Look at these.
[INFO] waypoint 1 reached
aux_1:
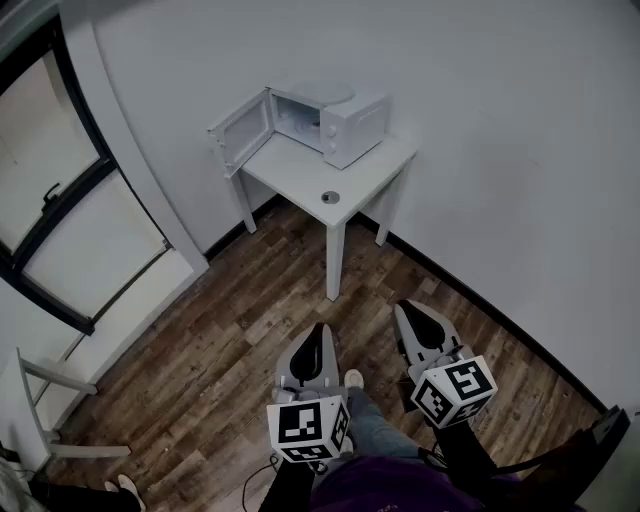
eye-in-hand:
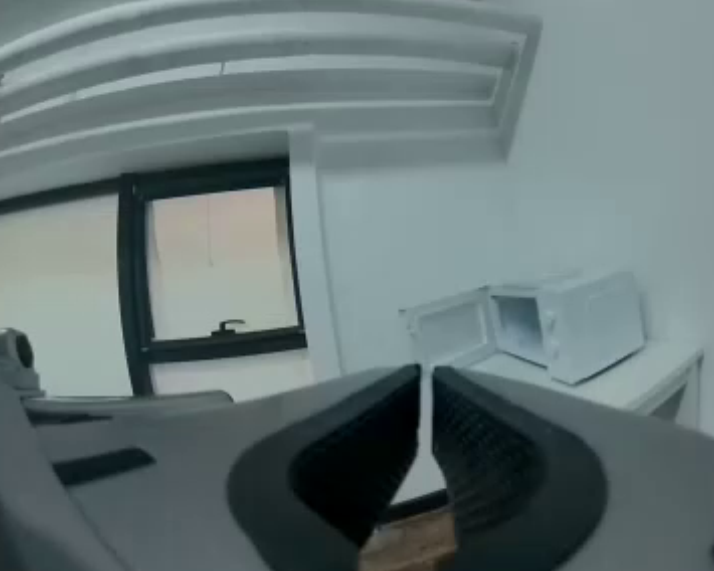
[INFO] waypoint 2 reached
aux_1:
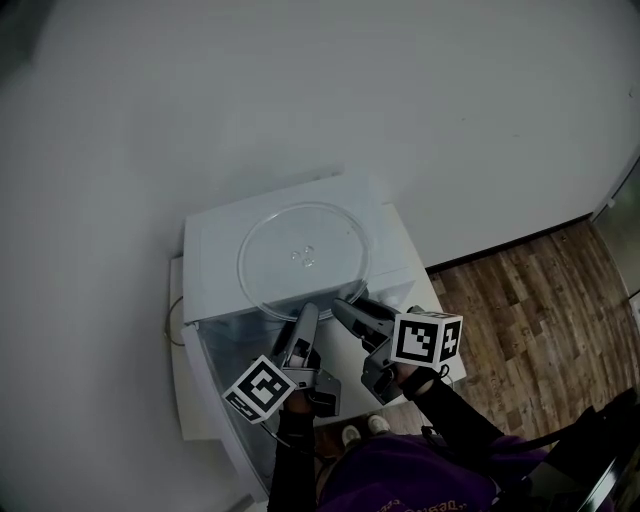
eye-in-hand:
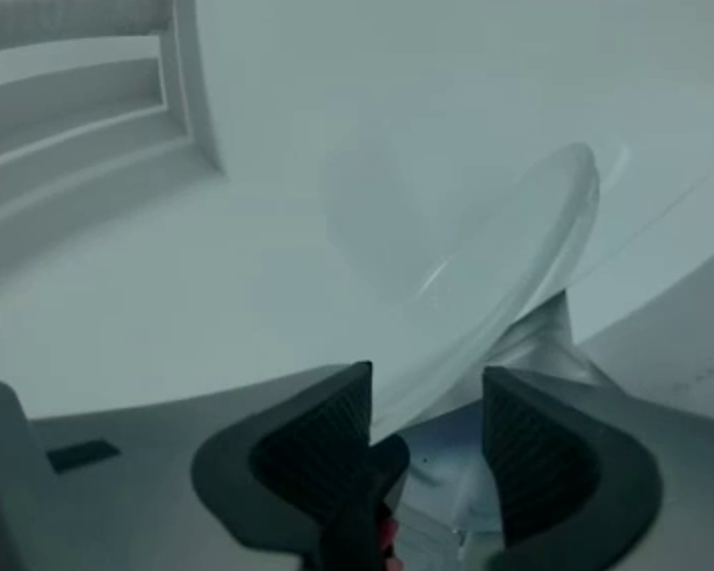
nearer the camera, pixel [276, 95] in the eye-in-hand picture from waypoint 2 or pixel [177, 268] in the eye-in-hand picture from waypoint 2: pixel [276, 95] in the eye-in-hand picture from waypoint 2
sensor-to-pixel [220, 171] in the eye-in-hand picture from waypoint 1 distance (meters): 1.4
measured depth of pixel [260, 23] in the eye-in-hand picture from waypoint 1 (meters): 0.9
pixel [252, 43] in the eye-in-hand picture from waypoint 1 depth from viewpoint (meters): 0.9
